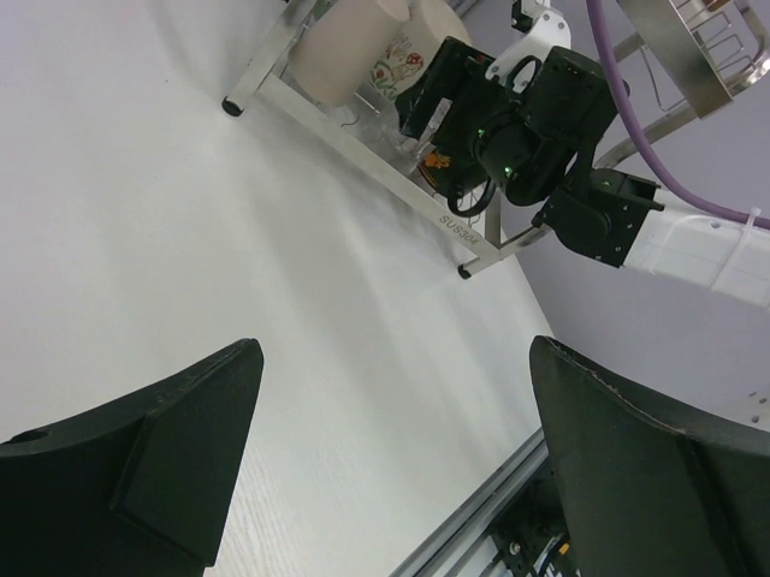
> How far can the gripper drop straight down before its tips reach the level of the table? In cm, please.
28.6 cm.
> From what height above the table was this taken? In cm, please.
39.3 cm.
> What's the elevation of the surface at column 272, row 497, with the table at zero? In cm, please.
0.0 cm.
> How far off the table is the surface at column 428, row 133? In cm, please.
14.7 cm.
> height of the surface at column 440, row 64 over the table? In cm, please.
20.8 cm.
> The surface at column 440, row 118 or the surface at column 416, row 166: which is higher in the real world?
The surface at column 440, row 118.
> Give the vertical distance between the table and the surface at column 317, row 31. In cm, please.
10.7 cm.
